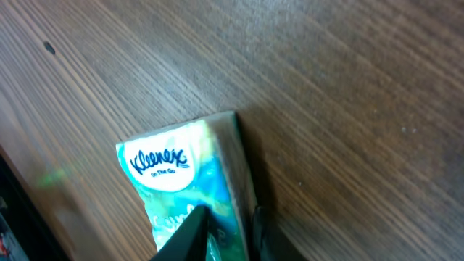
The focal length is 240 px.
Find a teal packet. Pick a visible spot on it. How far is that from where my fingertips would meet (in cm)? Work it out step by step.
Where the fingertips would meet: pixel (229, 216), depth ≈ 9.5 cm
Teal packet: pixel (183, 162), depth ≈ 8.1 cm
Forward = object depth − fingertip depth = 8.1 − 9.5 = -1.4 cm
Right of the fingertips ≈ -1.6 cm
Down from the fingertips ≈ -2.4 cm
Total distance = √(forward² + right² + down²) = √((-1.4)² + (-1.6)² + (-2.4)²) = 3.2 cm
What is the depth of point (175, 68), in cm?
11.0
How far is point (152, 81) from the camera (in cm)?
11.9
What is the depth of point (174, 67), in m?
0.110
